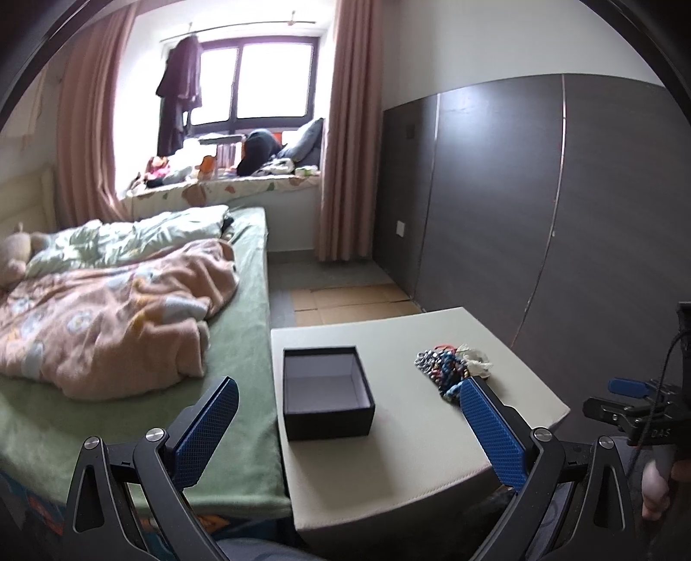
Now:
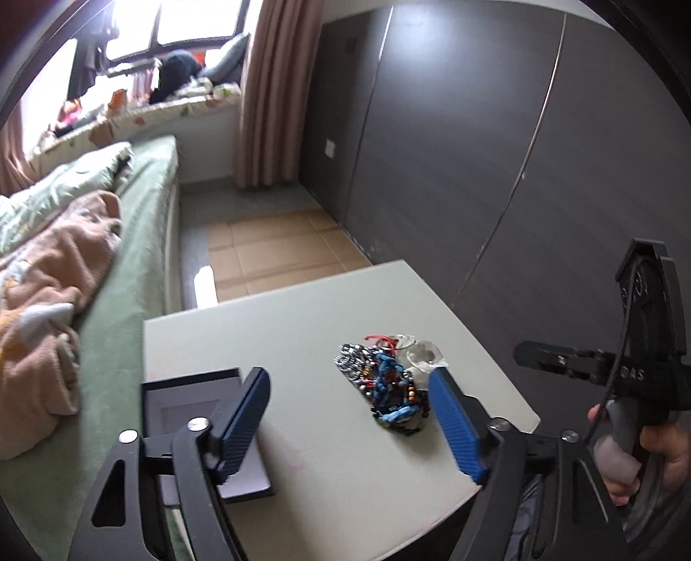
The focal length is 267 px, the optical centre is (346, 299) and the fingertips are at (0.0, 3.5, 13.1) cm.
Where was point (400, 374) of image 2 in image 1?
[458, 363]
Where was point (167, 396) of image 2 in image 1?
[298, 366]
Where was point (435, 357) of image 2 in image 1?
[483, 360]
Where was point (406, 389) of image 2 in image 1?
[462, 371]
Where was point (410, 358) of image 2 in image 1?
[466, 357]
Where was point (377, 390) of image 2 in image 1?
[442, 374]
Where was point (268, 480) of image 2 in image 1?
[370, 404]
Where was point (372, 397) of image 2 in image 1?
[439, 382]
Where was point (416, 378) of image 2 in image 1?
[469, 367]
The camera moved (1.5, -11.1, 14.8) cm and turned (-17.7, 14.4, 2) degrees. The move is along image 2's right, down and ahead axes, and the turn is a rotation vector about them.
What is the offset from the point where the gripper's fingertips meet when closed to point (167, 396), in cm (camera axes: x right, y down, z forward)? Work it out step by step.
Same point in image 1: (298, 366)
Lens distortion: too large to triangulate
Estimated depth ≈ 20.6 cm
Right of the camera ≈ -17.6 cm
Down from the camera ≈ 9.6 cm
Offset = (right, down, depth) - fingertips = (-17.6, 9.6, 20.6) - (0.0, 3.5, 13.1) = (-17.6, 6.1, 7.5) cm
If I closed now, would that point be between the fingertips? no
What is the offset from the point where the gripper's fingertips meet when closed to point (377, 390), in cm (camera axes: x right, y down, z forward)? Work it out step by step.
Same point in image 1: (442, 374)
Lens distortion: small
Without the rotation = (442, 374) rotated by (17.7, -14.4, -2) degrees = (370, 286)
Parallax in y = 286 - 390 = -104 px
Pixels from centre = 286 - 299 = -13 px
Depth = (focal length · move down - pixels from centre · move ahead) / parallax = (267 · (-11.1) - (-13) · 14.8) / (-104) = (-2963.7 - (-192.4)) / (-104) = -2771.3 / (-104) = 26.6 cm
Right of the camera ≈ 3.2 cm
Down from the camera ≈ 9.5 cm
Offset = (right, down, depth) - fingertips = (3.2, 9.5, 26.6) - (0.0, 3.5, 13.1) = (3.2, 6.0, 13.5) cm
If I closed now, would that point be between the fingertips? no
